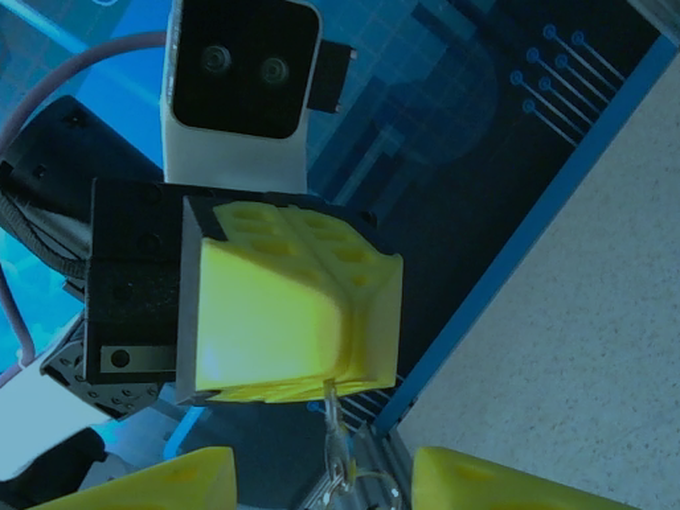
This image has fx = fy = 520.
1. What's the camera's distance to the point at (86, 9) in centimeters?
About 64.1 centimetres
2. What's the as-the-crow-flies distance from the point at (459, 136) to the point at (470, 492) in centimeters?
About 71.9 centimetres
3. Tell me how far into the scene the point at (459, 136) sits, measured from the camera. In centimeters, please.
About 74.6 centimetres
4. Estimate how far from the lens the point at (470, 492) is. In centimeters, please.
About 7.1 centimetres
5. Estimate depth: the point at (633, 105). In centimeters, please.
About 71.7 centimetres
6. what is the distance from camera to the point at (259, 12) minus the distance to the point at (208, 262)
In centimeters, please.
About 4.8 centimetres
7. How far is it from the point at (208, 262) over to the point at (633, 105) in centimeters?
About 76.6 centimetres
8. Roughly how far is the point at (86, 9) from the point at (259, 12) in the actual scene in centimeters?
About 61.1 centimetres
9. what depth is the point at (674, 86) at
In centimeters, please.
About 65.0 centimetres
